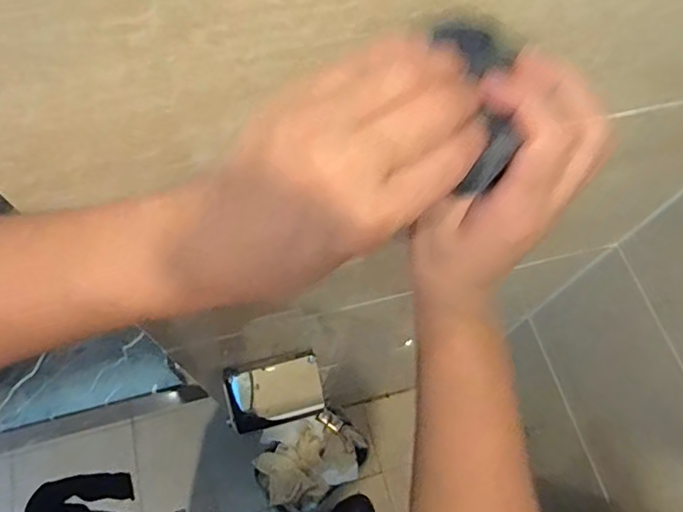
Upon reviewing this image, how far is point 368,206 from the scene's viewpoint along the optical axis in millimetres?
193

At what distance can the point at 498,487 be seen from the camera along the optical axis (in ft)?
0.914

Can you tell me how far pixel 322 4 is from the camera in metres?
0.218

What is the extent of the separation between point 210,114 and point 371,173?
111mm

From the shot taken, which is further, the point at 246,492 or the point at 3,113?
the point at 246,492

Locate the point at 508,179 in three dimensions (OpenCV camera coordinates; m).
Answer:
(0.078, -0.036, 0.242)

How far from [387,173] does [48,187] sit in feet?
0.636

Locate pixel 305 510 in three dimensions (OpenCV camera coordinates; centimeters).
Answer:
(-7.5, 52.9, 107.9)

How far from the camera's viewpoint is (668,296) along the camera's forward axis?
0.595m

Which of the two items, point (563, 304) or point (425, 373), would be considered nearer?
point (425, 373)

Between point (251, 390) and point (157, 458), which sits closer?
point (251, 390)

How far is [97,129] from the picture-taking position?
249 millimetres

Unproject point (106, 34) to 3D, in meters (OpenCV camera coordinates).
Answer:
(-0.093, -0.087, 0.204)

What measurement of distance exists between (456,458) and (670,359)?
0.479 m

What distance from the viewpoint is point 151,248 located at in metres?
0.227

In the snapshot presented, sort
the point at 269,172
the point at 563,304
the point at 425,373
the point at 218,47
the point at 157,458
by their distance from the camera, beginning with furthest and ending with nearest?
the point at 157,458, the point at 563,304, the point at 425,373, the point at 218,47, the point at 269,172

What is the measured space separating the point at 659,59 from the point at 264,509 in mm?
1337

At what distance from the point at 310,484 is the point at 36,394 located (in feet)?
1.817

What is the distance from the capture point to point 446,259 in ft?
0.900

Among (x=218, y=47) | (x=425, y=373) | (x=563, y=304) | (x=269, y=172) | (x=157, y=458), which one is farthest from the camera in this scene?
(x=157, y=458)

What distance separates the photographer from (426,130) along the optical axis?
0.633 ft

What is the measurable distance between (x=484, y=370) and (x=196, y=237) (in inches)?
6.47

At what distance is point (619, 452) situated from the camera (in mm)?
771
